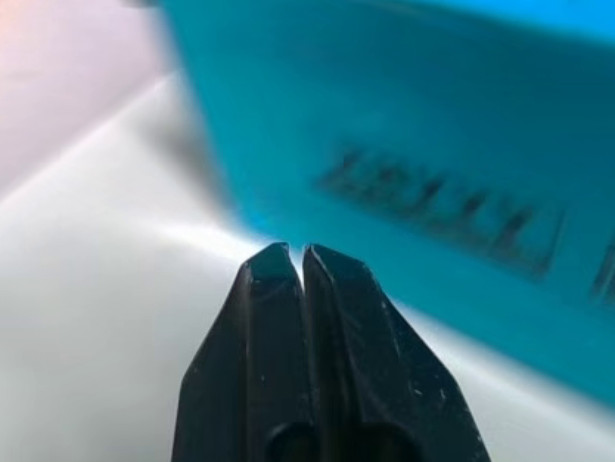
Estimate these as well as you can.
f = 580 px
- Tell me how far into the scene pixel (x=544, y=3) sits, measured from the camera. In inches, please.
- The depth is 3.3 in.
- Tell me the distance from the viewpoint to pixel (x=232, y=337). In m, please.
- Looks like 0.074 m.
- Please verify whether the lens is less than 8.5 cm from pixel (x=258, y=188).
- no
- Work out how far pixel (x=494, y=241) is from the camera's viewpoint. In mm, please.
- 111 mm or so.
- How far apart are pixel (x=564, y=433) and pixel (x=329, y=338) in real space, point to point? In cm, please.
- They're about 7.1 cm apart.
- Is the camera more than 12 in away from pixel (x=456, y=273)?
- no
